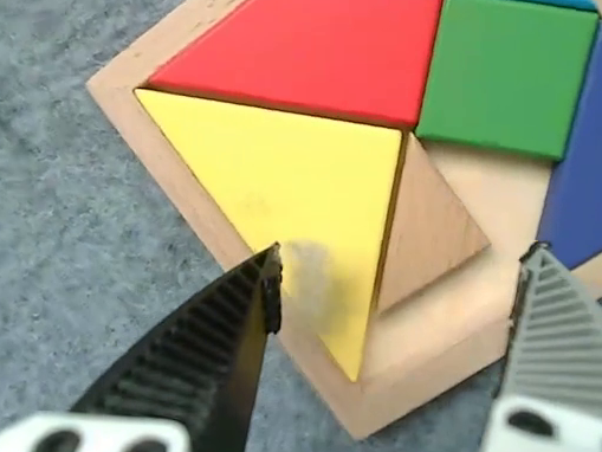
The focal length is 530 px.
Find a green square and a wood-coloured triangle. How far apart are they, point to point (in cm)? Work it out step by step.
Green square: at (509, 59), depth ≈ 12.8 cm
Wood-coloured triangle: at (435, 236), depth ≈ 13.6 cm
Gap in the image plane ≈ 4.6 cm
Depth gap = 13.6 - 12.8 = 0.8 cm
Distance = sqrt(gap in the image plane^2 + depth gap^2) = sqrt(4.6^2 + 0.8^2) = 4.7 cm
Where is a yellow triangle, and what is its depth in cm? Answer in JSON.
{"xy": [299, 180], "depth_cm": 13.8}
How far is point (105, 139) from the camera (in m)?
0.15
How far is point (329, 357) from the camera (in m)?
0.15
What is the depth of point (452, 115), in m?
0.13
